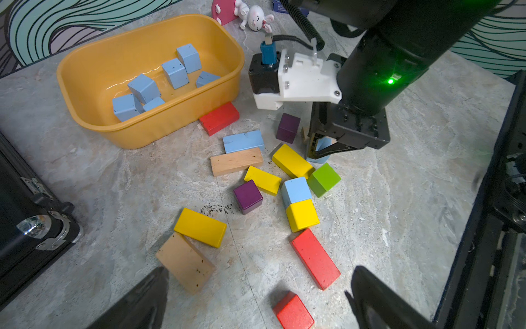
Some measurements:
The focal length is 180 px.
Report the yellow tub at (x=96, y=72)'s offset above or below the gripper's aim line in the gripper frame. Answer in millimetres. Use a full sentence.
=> For the arm to point straight at the yellow tub at (x=96, y=72), its up/down shift in the gripper's frame is 82 millimeters up.
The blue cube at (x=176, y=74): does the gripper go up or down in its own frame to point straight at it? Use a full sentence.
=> In the end effector's frame, the vertical direction toward the blue cube at (x=176, y=74) is up.
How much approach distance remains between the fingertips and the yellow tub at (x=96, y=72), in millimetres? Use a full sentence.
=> In the gripper's forward direction, the gap from the tips to the yellow tub measures 266 millimeters.
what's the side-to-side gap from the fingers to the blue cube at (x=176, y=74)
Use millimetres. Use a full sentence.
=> The side-to-side move that centers the gripper on the blue cube at (x=176, y=74) is 143 millimeters to the left.
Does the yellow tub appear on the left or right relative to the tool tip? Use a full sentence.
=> For alignment with the yellow tub, the direction of travel is left.
